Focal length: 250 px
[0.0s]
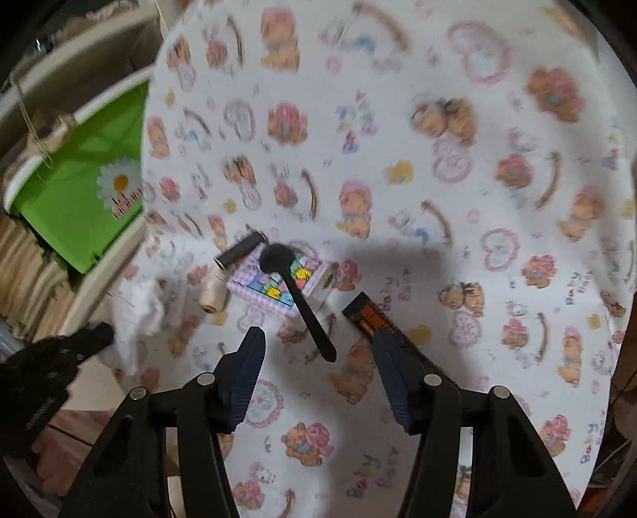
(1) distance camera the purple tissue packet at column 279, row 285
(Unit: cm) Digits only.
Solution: 17.5
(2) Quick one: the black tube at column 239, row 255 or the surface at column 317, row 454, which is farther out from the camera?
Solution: black tube at column 239, row 255
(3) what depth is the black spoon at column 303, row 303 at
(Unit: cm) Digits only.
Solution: 15.8
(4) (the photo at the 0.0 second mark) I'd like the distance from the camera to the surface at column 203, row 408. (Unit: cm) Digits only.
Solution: 6.1
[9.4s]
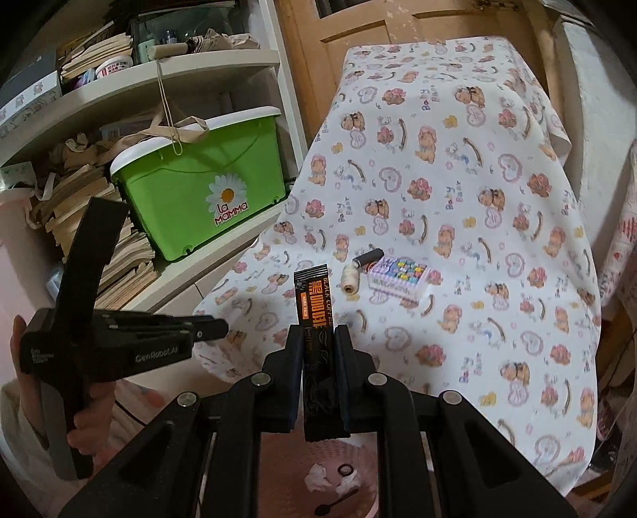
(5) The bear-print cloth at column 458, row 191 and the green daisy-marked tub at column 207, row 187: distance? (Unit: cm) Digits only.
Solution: 48.5
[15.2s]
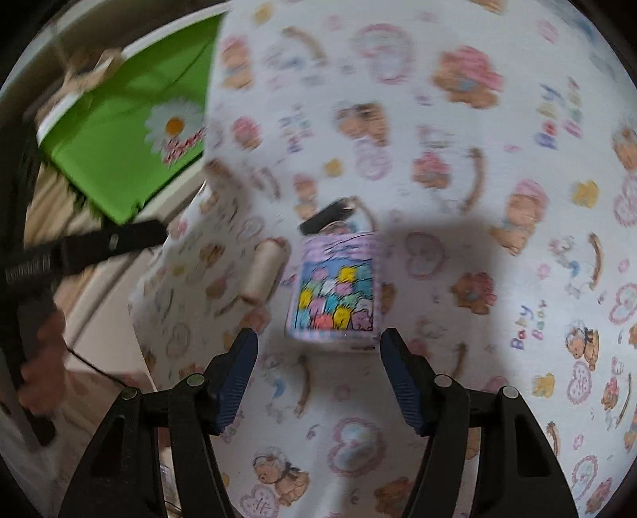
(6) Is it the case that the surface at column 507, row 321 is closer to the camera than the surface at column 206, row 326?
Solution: yes
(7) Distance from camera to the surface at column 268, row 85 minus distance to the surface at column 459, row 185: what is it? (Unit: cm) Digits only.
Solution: 2.1
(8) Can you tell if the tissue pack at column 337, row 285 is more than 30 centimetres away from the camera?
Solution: no
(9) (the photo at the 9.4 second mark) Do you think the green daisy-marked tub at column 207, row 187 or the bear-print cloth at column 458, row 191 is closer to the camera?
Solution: bear-print cloth
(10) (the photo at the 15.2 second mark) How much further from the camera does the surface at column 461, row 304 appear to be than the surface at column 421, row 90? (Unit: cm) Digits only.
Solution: 4.5
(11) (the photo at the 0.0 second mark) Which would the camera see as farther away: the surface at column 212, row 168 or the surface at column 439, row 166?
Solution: surface at column 212, row 168
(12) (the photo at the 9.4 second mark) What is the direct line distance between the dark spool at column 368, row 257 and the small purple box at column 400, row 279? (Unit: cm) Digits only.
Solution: 6.9
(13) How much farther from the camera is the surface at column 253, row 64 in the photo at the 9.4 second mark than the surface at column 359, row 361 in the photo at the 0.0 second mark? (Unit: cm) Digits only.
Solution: 27.3
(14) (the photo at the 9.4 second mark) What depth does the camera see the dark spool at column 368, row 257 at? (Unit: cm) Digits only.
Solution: 34.6
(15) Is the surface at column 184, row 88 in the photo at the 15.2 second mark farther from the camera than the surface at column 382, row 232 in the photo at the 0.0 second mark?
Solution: yes
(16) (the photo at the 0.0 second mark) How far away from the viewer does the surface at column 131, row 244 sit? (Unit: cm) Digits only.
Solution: 37.1
